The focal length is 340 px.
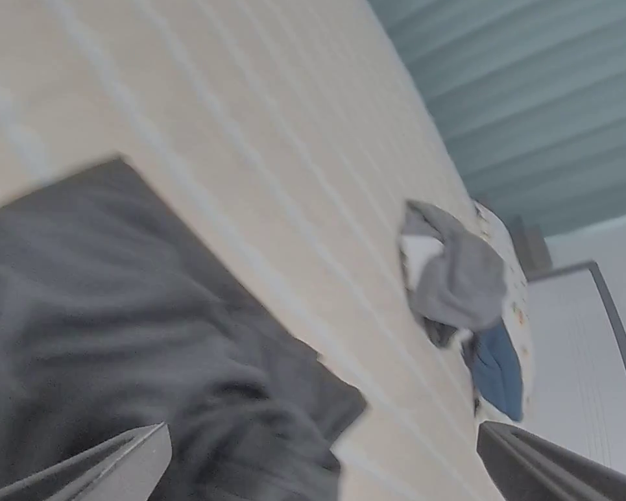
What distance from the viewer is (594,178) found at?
132.0 centimetres

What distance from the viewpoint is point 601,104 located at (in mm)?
1107

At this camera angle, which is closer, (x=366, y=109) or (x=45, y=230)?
(x=45, y=230)

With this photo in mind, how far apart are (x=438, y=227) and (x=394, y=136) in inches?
9.08

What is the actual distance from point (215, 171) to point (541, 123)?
5.244ft

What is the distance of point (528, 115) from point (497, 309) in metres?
1.252

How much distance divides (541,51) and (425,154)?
897 mm

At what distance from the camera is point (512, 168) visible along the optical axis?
4.858 feet

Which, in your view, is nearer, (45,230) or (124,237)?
(45,230)

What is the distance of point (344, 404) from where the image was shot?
27.4 centimetres

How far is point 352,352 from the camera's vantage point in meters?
0.323

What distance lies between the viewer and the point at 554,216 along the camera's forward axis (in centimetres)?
155.0

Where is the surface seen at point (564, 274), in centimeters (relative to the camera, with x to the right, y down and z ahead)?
(117.5, 10.2, 134.3)

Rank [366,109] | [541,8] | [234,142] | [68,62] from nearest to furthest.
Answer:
[68,62], [234,142], [366,109], [541,8]

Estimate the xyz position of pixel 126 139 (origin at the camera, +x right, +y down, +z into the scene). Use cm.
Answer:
(-11.7, -7.0, 19.1)

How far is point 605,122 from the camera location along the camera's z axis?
1141 mm

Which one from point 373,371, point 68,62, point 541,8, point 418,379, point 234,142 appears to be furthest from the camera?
point 541,8

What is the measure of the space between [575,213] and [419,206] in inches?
58.84

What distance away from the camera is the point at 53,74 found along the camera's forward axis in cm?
15.7

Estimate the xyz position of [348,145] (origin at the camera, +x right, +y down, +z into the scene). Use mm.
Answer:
(48, -145, 455)

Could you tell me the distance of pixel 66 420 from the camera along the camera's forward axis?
0.114 meters

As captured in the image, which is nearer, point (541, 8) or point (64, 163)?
point (64, 163)

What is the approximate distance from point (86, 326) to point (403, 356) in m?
0.365
